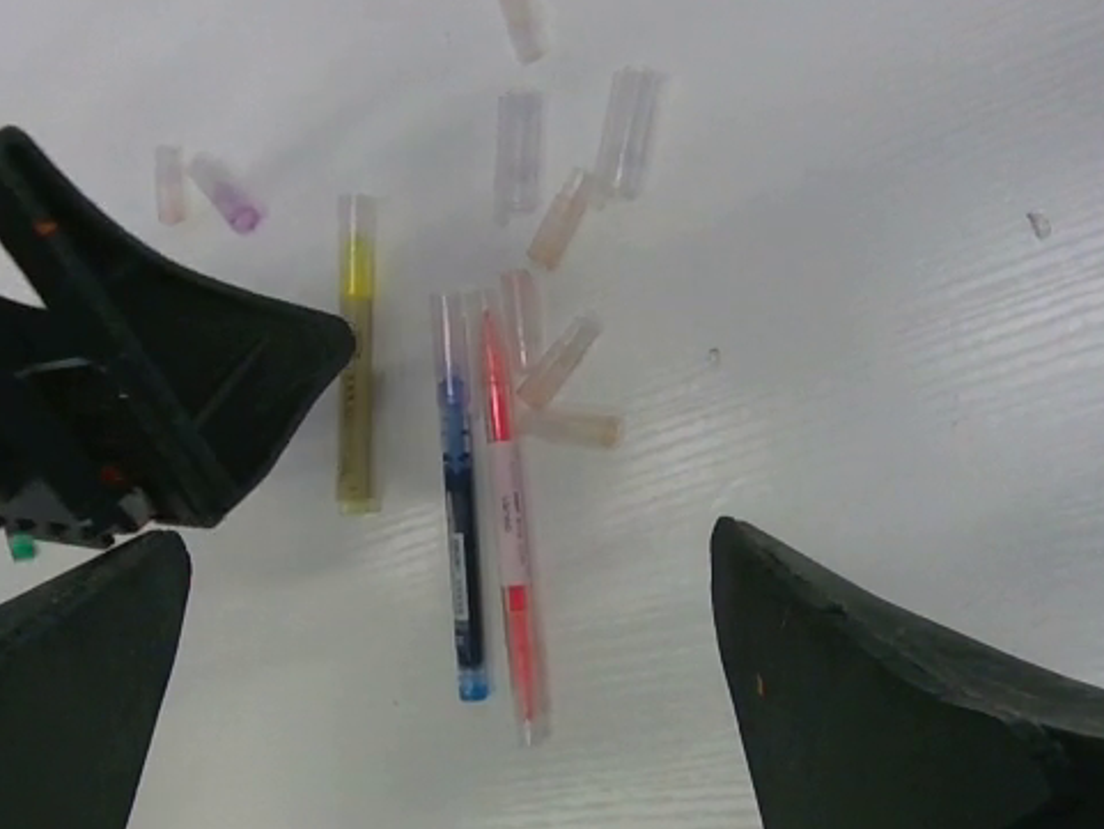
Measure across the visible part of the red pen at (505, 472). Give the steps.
Actual size ≈ 15.0 cm
Edges: (487, 301), (534, 742)
Size in pixels = √((534 - 487)² + (742 - 301)²) = 443 px
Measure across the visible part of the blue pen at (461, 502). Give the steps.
Actual size ≈ 14.1 cm
Edges: (448, 294), (475, 702)
Size in pixels = √((475 - 448)² + (702 - 294)²) = 409 px
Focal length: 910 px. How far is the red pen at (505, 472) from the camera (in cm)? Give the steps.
Depth = focal length · actual size / size in pixels = 910 · 15.0 / 443 = 30.8 cm
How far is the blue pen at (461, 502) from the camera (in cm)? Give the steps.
Depth = focal length · actual size / size in pixels = 910 · 14.1 / 409 = 31.4 cm
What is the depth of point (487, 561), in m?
0.311
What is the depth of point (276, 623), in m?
0.357
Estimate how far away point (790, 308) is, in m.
0.267
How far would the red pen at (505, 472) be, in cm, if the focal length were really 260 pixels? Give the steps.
Depth = focal length · actual size / size in pixels = 260 · 15.0 / 443 = 8.8 cm
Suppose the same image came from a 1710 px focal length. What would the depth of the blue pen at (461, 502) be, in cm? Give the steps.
Depth = focal length · actual size / size in pixels = 1710 · 14.1 / 409 = 59.0 cm
